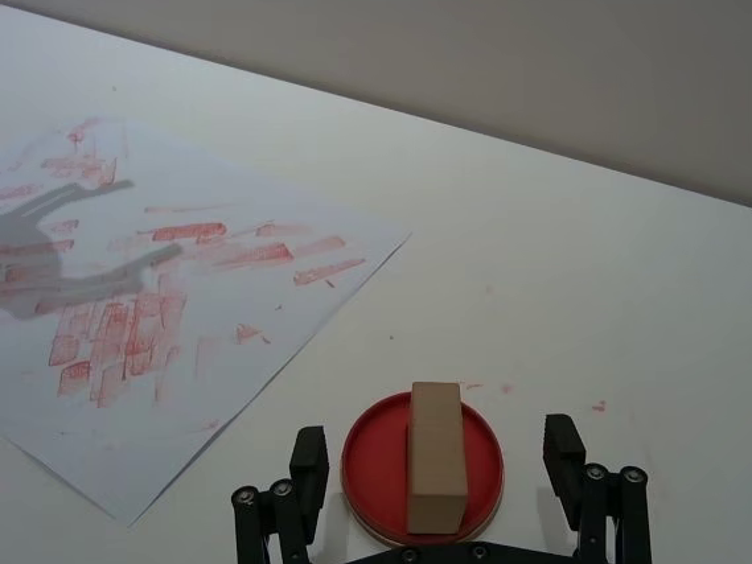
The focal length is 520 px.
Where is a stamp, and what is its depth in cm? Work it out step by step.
Position in the image: (435, 455)
Opposite edges: (437, 382), (437, 534)
Size in pixels = 534 - 382 = 152 px
Physical size ≈ 5.5 cm
Distance = focal length * physical size / size in pixels = 520 * 5.5 / 152 = 18.8 cm
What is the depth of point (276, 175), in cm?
37.0
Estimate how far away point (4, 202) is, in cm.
32.8
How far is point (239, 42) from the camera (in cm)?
48.1
